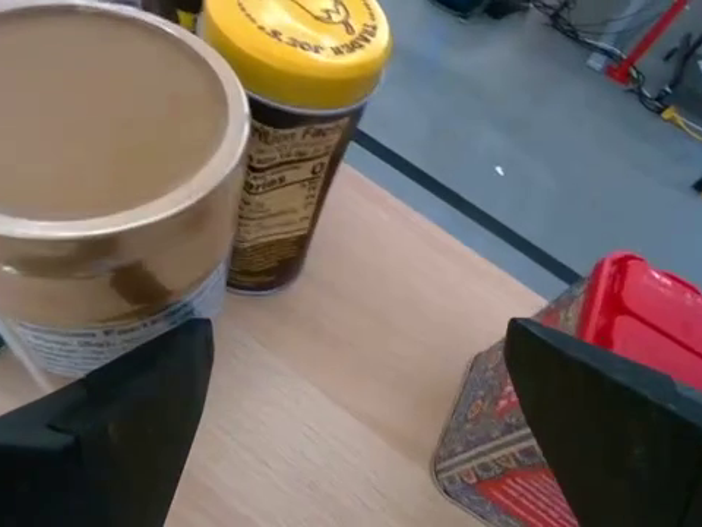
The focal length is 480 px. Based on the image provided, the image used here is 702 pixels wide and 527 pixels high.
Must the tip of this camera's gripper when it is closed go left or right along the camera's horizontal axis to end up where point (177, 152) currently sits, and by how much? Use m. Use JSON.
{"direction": "left", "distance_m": 0.034}

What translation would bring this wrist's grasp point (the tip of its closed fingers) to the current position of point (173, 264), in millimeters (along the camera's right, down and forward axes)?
(-35, -18, -26)

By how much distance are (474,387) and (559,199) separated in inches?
70.59

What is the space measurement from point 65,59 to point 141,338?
2.22 inches

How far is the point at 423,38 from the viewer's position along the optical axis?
7.095 ft

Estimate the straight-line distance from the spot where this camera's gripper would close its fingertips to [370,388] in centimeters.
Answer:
7.9

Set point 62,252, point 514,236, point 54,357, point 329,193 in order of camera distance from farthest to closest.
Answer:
1. point 514,236
2. point 329,193
3. point 54,357
4. point 62,252

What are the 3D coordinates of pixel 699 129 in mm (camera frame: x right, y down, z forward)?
(1709, -658, 2439)

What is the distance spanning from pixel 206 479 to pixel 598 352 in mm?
122

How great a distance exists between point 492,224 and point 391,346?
149.6cm

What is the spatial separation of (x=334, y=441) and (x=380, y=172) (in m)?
1.479

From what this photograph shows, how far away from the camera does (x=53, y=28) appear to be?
0.084 m

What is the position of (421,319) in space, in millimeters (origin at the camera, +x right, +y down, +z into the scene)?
(30, 24, 206)

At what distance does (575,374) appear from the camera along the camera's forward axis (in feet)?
0.278

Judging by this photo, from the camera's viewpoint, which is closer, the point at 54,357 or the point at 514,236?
the point at 54,357

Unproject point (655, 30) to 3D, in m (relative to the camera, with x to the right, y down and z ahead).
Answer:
(1.549, -1.189, 2.515)

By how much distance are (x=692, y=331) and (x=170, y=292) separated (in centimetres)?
13.1

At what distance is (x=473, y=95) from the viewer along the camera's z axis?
202.5cm

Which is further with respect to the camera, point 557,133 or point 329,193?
point 557,133

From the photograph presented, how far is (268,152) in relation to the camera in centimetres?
12.7

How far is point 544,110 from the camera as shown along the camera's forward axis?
6.966ft

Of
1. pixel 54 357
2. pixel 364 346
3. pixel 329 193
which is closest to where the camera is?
pixel 54 357

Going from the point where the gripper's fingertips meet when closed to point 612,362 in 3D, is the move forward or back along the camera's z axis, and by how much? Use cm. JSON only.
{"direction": "back", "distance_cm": 2.6}

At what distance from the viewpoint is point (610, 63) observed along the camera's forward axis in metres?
2.555

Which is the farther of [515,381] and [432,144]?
[432,144]

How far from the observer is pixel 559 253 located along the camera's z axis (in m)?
1.628

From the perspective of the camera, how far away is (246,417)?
16.3cm
